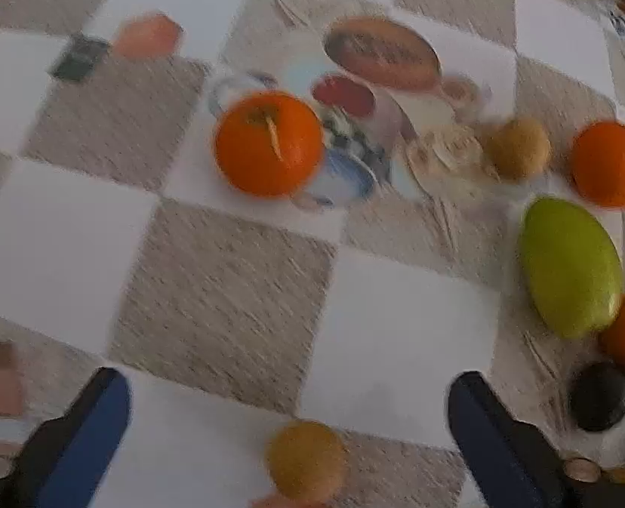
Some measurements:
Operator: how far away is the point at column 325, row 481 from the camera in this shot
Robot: 123 millimeters or so.
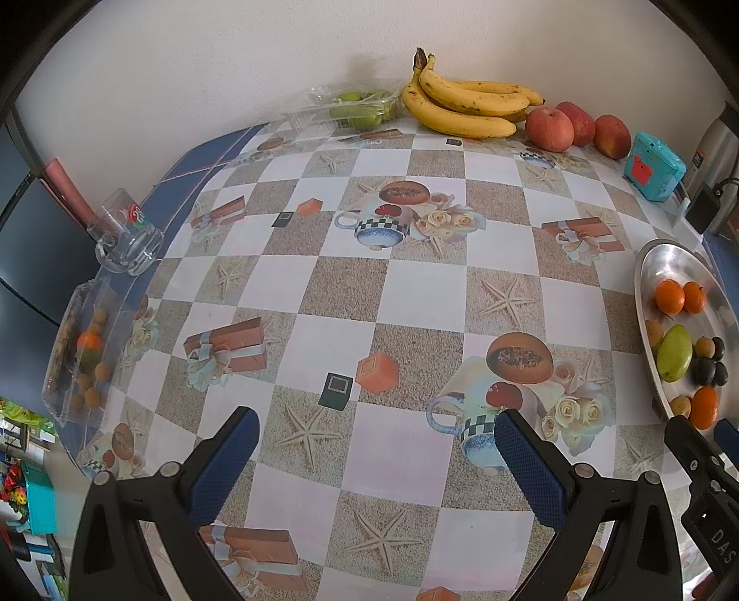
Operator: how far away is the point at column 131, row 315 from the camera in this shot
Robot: 272 millimeters or so.
